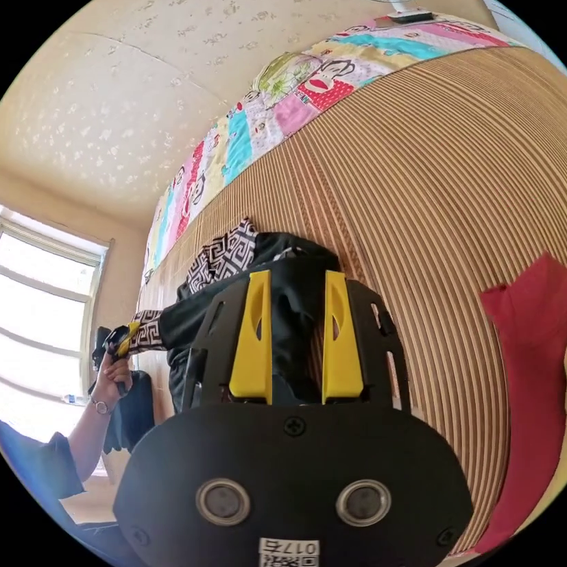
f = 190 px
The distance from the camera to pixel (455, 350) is 0.129 m.
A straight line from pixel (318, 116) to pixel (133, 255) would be 1.720 m long.
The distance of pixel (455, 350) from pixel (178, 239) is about 0.820 m.
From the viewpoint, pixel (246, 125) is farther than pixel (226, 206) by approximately 0.129 m.
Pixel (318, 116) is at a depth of 0.340 m.
